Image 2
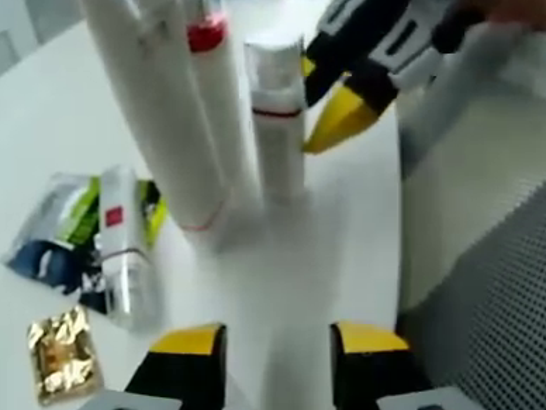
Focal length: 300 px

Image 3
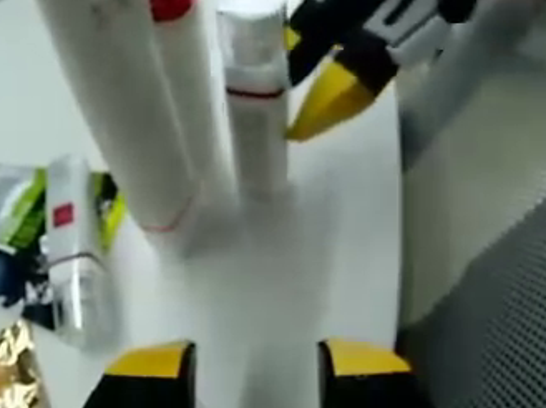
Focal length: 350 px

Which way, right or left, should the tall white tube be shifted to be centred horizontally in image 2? right
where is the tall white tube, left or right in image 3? left
